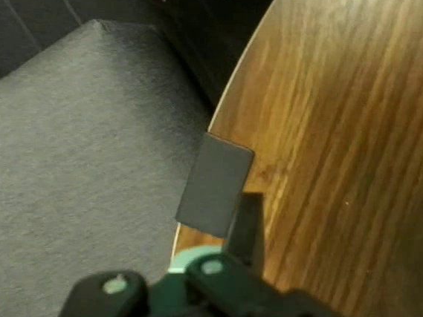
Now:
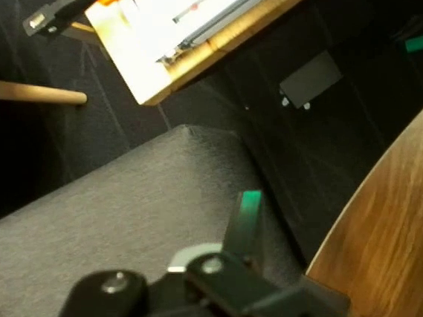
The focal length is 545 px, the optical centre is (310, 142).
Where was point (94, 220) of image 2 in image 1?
[11, 128]
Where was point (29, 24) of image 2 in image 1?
out of view
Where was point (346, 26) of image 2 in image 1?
out of view
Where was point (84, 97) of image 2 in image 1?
out of view
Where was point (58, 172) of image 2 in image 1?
out of view
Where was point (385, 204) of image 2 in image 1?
[280, 52]
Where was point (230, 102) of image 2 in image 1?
out of view
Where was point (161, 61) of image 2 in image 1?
out of view
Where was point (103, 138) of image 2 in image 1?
[11, 43]
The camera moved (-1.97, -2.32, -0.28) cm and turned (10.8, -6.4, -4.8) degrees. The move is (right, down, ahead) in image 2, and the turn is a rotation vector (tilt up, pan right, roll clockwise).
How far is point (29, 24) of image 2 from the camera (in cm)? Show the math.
Match in image 1: out of view, so can't triangulate
Depth: about 51.0 cm
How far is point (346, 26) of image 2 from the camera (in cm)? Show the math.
Match in image 1: out of view, so can't triangulate
Depth: about 119.9 cm
